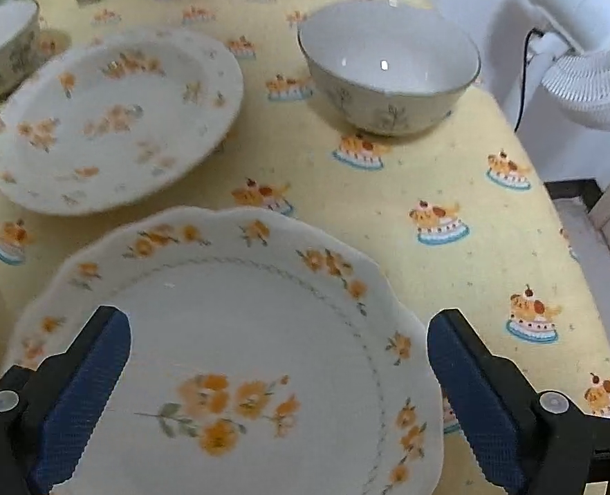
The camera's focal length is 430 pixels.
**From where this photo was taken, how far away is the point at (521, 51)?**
69.4cm

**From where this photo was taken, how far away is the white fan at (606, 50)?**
44.6cm

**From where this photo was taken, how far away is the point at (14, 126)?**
26.9cm

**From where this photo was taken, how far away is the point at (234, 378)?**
20.9cm

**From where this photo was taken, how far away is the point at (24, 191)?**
23.6cm

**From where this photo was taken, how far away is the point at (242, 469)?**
18.7cm

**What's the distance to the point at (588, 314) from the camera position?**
23.6cm

